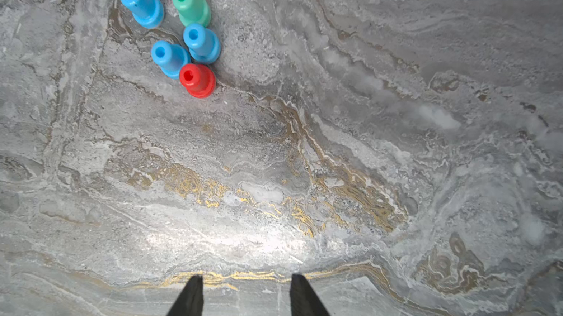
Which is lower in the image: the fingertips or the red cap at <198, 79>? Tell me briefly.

The fingertips are lower in the image.

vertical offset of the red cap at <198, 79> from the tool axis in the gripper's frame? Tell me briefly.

The gripper should go 0.052 m up.

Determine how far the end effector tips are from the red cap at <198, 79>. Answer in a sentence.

The distance separating the red cap at <198, 79> from the fingertips is 0.142 m.

